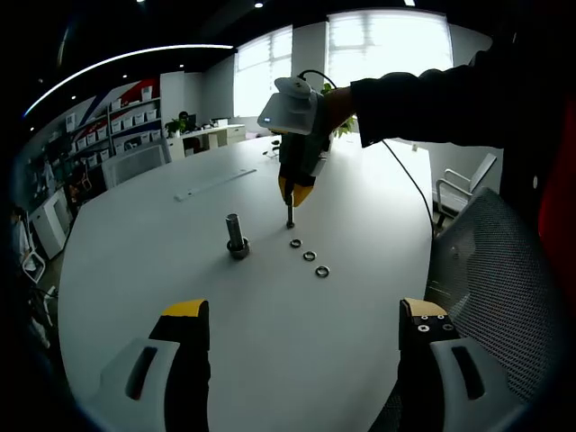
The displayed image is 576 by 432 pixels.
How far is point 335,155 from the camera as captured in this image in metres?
0.88

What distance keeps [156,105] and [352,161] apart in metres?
5.12

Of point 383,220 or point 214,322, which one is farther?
point 383,220

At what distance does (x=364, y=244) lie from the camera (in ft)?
1.04

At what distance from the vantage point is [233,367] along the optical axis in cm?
14.4

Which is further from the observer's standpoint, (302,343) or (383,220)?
(383,220)

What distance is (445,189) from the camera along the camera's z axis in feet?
4.50

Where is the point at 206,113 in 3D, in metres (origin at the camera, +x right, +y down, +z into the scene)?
(-2.630, -3.021, 4.389)

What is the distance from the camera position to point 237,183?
554 millimetres

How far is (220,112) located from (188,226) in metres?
4.96

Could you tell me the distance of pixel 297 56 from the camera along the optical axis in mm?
2272

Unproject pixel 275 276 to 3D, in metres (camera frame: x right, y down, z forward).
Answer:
(-0.032, 0.080, 0.258)

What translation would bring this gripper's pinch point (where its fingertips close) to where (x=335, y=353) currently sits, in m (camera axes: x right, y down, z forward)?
(0.035, 0.083, 0.048)

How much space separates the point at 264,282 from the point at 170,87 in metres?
5.77

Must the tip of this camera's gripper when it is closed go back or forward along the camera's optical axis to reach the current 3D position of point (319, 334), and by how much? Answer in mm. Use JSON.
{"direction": "forward", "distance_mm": 69}

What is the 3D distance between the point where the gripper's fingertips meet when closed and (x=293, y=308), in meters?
0.11

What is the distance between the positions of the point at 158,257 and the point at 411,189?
706 mm

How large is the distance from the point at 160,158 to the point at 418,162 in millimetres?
1487

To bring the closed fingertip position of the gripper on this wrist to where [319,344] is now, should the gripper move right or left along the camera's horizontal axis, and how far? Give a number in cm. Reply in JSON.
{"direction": "right", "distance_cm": 2.0}

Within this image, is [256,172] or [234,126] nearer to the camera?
[256,172]

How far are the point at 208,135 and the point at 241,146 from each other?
251.0 centimetres

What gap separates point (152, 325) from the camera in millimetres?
165

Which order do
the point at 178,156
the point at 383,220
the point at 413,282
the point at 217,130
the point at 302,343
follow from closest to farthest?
1. the point at 302,343
2. the point at 413,282
3. the point at 383,220
4. the point at 178,156
5. the point at 217,130

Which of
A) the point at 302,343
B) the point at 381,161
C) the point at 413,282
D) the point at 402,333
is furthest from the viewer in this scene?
the point at 381,161

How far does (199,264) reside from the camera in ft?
0.88

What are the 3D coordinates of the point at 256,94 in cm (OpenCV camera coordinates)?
(-88.0, -258.4, 327.9)

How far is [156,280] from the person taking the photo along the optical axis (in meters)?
0.23
